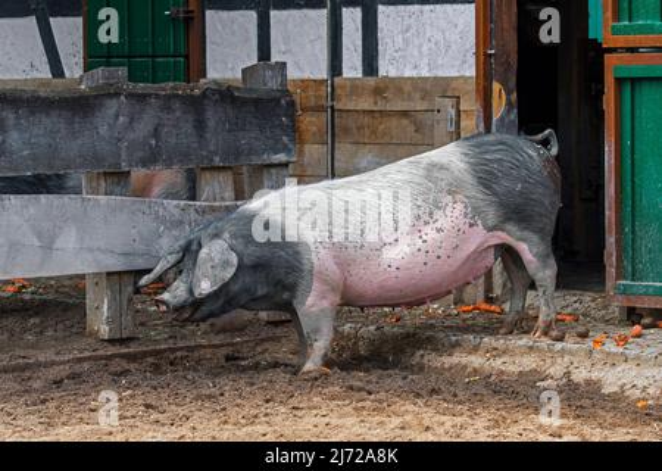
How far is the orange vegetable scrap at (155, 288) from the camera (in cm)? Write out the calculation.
Edge pixels: (141, 292), (166, 286)
Physical size ≈ 16.5 cm
Size in pixels = √((166 - 141)² + (292 - 286)²) = 26 px
Focal length ≈ 2620 px
Distance = focal length × physical size / size in pixels = 2620 × 16.5 / 26 = 1662.7 cm
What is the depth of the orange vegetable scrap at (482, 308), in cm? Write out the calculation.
Edge pixels: (456, 307), (503, 309)
Physical size ≈ 26.8 cm
Size in pixels = √((503 - 456)² + (309 - 307)²) = 47 px
Distance = focal length × physical size / size in pixels = 2620 × 26.8 / 47 = 1494.0 cm
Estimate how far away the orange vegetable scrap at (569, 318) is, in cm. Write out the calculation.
Edge pixels: (556, 316), (579, 318)
Physical size ≈ 12.6 cm
Size in pixels = √((579 - 556)² + (318 - 316)²) = 23 px
Distance = focal length × physical size / size in pixels = 2620 × 12.6 / 23 = 1435.3 cm
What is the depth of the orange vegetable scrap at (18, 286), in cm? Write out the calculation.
Edge pixels: (2, 287), (30, 285)
Physical size ≈ 18.9 cm
Size in pixels = √((30 - 2)² + (287 - 285)²) = 28 px
Distance = focal length × physical size / size in pixels = 2620 × 18.9 / 28 = 1768.5 cm
